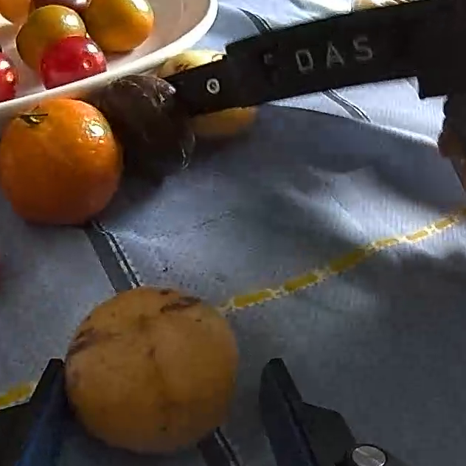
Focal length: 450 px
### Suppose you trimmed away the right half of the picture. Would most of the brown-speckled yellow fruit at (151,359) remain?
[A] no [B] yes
[B] yes

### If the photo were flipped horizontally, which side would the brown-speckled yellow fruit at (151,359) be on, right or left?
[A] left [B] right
[B] right

